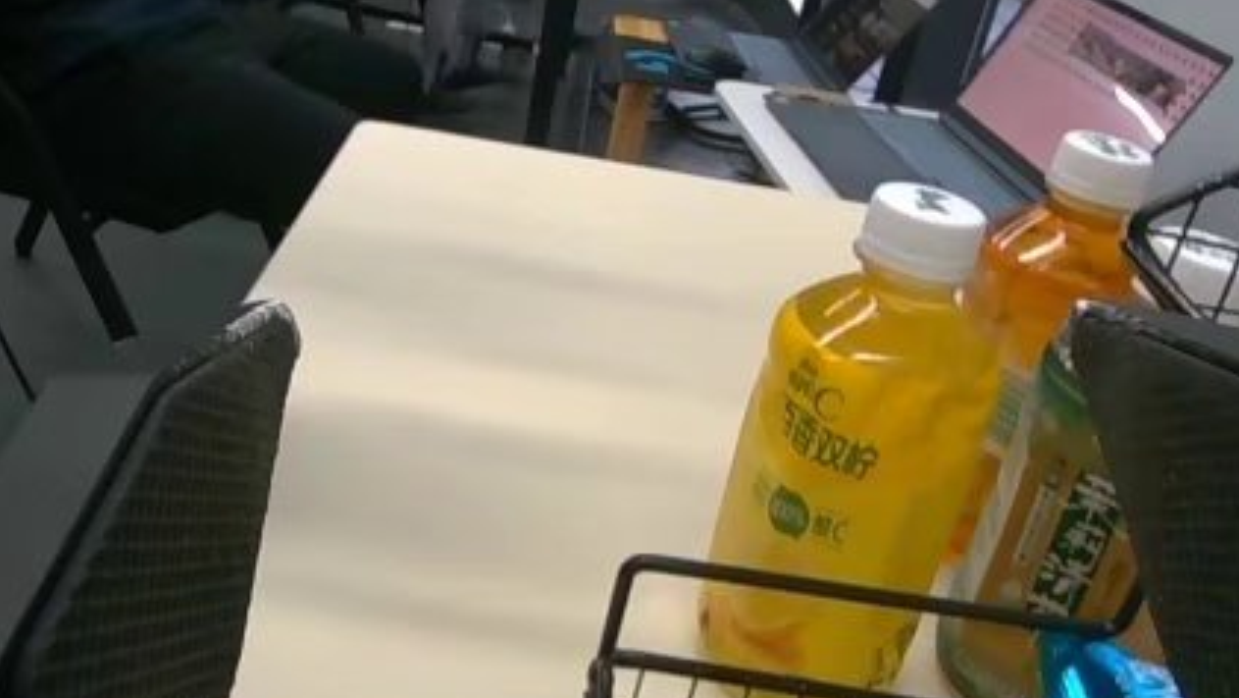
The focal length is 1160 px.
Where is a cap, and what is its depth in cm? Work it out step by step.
Location: (922, 231)
Endpoints: (870, 215), (979, 251)
Size in pixels = sqrt((979 - 870)^2 + (251 - 215)^2) = 115 px
Physical size: about 2.9 cm
Depth = focal length * physical size / size in pixels = 1160 * 2.9 / 115 = 29.3 cm
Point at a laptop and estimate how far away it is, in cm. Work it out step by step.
Location: (1084, 63)
Endpoints: (834, 185), (1174, 29)
Size in pixels = sqrt((1174 - 834)^2 + (185 - 29)^2) = 374 px
Physical size: about 39.4 cm
Depth = focal length * physical size / size in pixels = 1160 * 39.4 / 374 = 122.2 cm
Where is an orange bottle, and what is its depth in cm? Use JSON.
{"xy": [1052, 254], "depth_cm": 33.8}
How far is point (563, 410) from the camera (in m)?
0.461
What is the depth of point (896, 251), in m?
0.300
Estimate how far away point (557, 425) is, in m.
0.452
